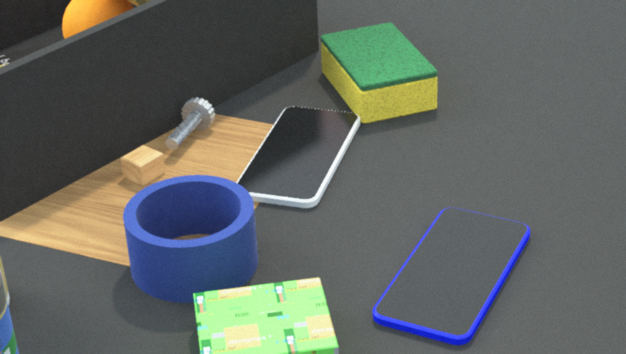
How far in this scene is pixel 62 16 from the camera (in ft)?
4.136

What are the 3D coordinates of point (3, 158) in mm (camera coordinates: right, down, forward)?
(-239, -15, 941)

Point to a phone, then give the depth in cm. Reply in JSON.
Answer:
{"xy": [299, 156], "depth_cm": 101.0}

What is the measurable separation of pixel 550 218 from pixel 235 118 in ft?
1.003

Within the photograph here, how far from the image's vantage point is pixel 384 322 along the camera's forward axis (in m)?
0.829

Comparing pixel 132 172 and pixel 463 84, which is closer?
pixel 132 172

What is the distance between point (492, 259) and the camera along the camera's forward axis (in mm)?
879

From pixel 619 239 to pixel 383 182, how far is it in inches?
7.62

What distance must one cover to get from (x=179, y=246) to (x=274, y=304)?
0.079 meters

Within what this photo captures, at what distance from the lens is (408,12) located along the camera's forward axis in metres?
1.263

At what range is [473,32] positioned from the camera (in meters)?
1.215

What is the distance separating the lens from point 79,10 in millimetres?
1109

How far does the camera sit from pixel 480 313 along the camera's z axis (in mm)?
828

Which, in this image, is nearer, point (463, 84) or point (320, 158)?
point (320, 158)

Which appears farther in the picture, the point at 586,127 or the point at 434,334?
the point at 586,127

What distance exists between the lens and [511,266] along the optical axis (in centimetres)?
87.6

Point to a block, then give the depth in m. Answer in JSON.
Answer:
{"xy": [142, 165], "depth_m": 0.988}

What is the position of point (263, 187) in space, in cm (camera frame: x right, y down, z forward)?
(-4.0, 0.9, 97.2)

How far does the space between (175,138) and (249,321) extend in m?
0.267
